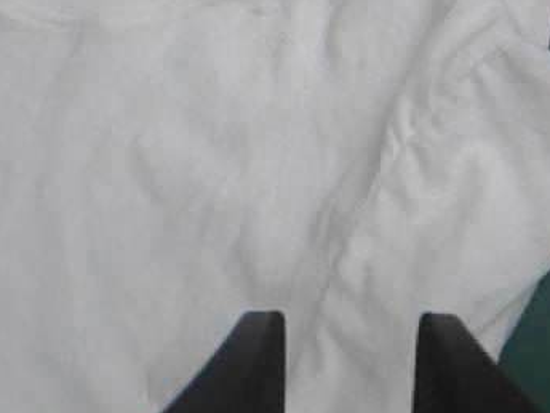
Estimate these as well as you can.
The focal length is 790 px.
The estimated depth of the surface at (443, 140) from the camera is 0.257 m.
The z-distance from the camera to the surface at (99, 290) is 0.288 m.
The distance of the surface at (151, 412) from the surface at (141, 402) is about 0.005 m.
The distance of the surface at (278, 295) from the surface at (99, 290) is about 0.065 m.
